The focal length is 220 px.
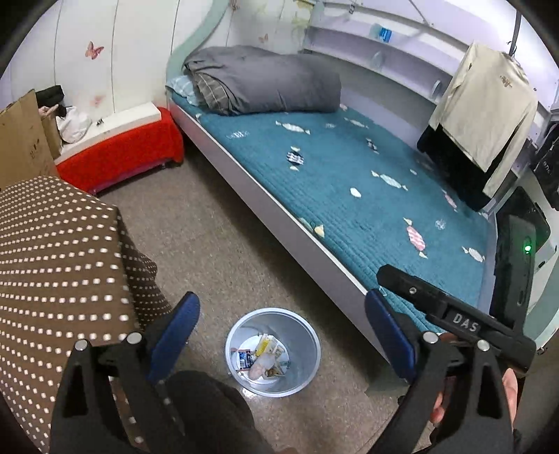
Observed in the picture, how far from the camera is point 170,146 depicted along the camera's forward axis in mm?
1093

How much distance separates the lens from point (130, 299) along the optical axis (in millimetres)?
104

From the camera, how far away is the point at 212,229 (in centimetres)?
100.7

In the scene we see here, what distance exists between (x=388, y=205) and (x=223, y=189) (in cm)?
88.7

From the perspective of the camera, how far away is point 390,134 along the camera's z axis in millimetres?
1243

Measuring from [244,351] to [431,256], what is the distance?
0.716 meters

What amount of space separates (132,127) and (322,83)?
1117 mm

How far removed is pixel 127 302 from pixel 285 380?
67.3cm

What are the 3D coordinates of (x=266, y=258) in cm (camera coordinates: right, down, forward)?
(-7.0, 11.5, 96.7)

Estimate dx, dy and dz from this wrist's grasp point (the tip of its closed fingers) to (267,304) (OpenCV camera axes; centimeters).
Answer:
(-5.5, 25.4, 70.3)

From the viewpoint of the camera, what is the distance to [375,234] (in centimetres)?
57.1

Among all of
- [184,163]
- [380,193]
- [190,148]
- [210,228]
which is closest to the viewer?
[380,193]

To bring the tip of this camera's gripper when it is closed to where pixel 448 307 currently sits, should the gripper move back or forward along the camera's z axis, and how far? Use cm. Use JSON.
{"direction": "back", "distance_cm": 4.2}

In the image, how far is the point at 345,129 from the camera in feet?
3.550

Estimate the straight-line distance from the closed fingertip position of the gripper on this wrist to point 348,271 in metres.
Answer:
0.423

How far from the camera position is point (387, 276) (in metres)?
0.150

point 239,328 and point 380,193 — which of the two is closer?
point 239,328

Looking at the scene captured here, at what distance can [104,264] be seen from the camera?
106mm

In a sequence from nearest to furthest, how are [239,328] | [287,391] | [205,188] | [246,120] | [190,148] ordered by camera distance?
[287,391]
[239,328]
[246,120]
[205,188]
[190,148]

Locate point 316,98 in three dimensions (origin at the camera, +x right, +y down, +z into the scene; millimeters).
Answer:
(203, -783, 1065)

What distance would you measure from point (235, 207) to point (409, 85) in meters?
1.354

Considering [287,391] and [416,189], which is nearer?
[287,391]

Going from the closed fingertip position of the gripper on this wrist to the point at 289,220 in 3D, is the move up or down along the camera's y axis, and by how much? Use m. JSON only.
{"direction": "up", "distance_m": 0.071}

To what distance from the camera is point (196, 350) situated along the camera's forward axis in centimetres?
65.6

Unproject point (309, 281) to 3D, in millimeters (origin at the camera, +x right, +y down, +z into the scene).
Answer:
(122, 214, 930)

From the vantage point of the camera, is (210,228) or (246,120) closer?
(246,120)

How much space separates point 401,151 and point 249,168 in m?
0.960
